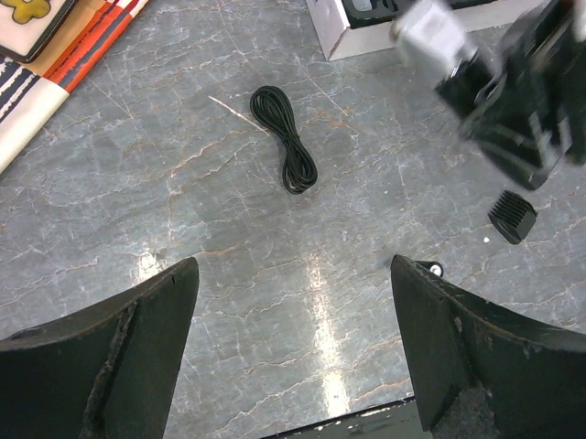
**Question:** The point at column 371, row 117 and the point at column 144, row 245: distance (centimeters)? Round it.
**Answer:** about 27 cm

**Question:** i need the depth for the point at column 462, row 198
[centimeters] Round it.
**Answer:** about 41 cm

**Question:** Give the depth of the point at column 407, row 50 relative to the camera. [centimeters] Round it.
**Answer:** about 28 cm

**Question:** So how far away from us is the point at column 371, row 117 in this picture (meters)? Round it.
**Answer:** about 0.39 m

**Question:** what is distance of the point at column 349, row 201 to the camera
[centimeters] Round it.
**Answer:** about 38 cm

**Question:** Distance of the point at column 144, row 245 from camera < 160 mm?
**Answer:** no

